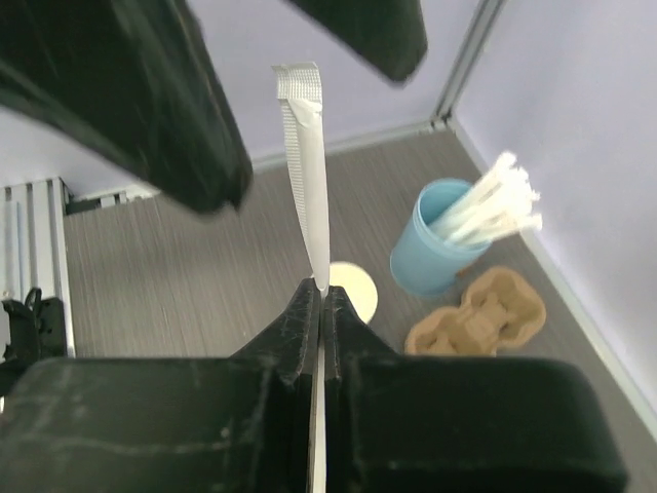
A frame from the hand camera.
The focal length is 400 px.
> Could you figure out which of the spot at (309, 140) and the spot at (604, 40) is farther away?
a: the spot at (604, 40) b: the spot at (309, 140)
a
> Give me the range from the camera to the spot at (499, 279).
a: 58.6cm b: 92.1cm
a
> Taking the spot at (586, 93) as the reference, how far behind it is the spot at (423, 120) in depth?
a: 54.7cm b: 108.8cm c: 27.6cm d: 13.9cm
c
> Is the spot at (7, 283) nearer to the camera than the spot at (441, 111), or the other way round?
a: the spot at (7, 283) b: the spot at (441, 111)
a
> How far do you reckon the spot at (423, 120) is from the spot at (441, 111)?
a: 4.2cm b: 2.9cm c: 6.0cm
a
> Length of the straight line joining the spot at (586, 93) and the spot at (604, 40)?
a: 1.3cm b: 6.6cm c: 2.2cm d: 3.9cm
b
